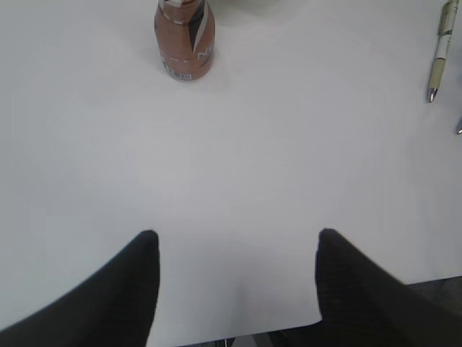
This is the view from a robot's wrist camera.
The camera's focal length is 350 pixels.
whats the distance to the cream pen from the gripper fingers
Measure in cm. Round it.
Something like 43cm.

How far in front of the tool tip does the coffee sit along the approach axis, ignoring sideways offset? Measure in cm. Round it.
Around 23cm to go.

Check the wrist cam and decide if the hand goes up or down to aim at the coffee.
Looks like up.

